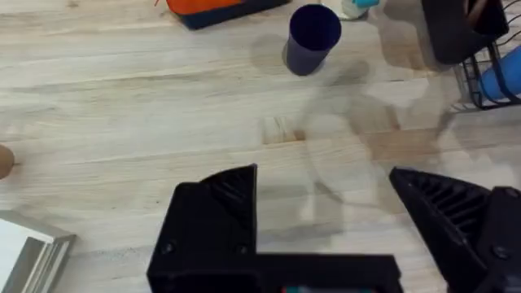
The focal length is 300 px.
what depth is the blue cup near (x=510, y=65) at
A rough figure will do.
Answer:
43 cm
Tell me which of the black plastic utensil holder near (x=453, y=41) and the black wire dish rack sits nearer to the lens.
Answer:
the black plastic utensil holder
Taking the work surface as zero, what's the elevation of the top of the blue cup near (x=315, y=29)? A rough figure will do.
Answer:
11 cm
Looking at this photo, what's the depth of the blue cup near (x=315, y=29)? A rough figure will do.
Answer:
47 cm
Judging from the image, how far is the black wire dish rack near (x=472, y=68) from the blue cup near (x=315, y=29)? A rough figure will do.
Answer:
31 cm
